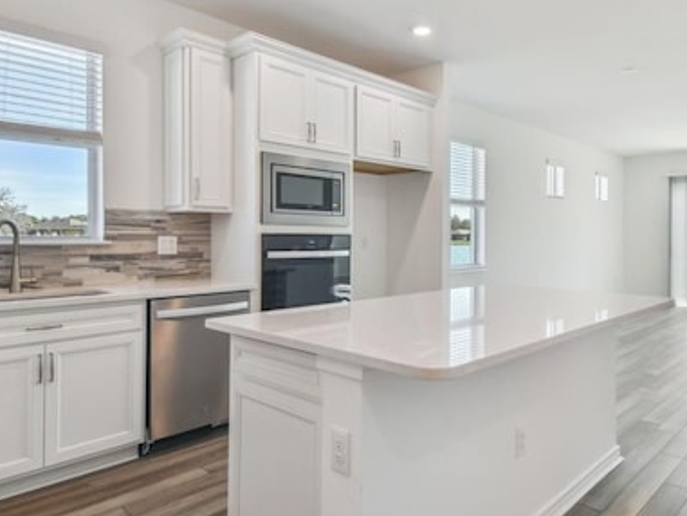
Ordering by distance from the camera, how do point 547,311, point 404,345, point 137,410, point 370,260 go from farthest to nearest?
point 370,260
point 137,410
point 547,311
point 404,345

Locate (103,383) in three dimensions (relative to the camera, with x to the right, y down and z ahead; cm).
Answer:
(-120, 64, 291)

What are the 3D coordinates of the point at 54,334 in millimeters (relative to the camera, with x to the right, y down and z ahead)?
(-1355, 362, 2752)

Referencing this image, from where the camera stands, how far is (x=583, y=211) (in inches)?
311

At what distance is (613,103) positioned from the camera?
5.44 m

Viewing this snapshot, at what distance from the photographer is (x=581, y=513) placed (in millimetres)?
2216

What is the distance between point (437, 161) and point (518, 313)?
8.46 feet

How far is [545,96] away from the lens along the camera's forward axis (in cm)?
531

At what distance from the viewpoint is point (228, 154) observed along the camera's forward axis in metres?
3.54

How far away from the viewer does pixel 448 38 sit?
12.7 feet

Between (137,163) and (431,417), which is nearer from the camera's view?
(431,417)

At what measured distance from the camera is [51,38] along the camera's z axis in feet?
10.4

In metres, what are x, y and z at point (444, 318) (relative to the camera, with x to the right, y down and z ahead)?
(0.40, 0.23, 1.99)

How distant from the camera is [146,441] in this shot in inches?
121

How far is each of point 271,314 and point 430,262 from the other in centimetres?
257

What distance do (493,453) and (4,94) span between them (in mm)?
3095

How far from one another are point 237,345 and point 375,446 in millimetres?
691

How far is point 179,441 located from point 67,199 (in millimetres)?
1553

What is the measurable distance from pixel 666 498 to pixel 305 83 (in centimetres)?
320

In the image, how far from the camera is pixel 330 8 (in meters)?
3.46

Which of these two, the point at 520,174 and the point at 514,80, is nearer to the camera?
the point at 514,80

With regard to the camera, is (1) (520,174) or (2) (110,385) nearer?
(2) (110,385)

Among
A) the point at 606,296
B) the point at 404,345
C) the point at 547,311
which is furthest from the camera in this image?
the point at 606,296
